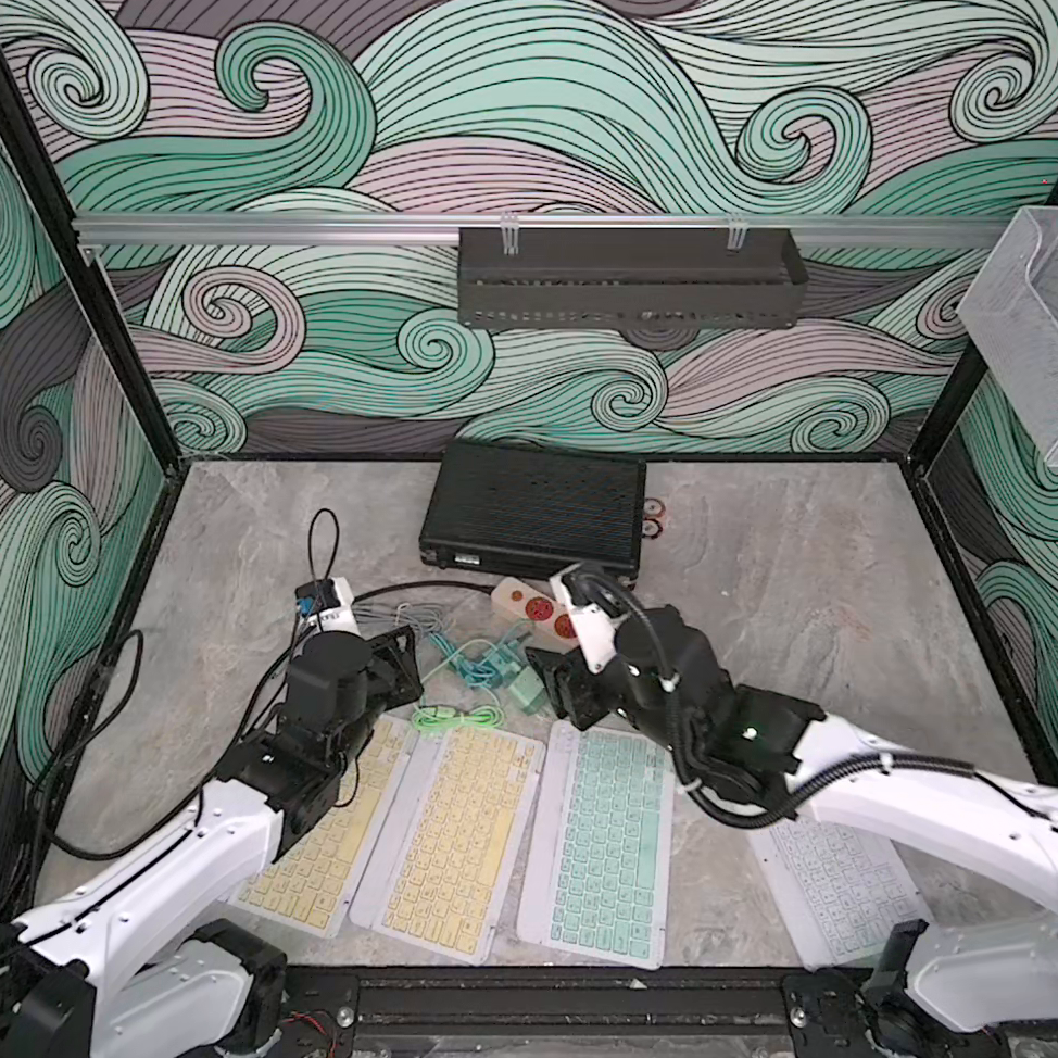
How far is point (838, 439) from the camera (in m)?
1.26
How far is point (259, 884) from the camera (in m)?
0.82
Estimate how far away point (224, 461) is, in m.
1.26
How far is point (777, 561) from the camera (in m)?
1.11
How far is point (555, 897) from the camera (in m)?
0.82
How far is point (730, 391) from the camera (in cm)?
119.6
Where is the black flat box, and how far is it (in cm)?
(583, 503), 113.2 cm
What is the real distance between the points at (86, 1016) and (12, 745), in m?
0.59
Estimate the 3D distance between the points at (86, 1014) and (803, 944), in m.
0.66
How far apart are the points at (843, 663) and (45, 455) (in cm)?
102.2
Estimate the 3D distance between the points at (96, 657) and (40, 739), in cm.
14.0
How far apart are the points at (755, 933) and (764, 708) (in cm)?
34.0
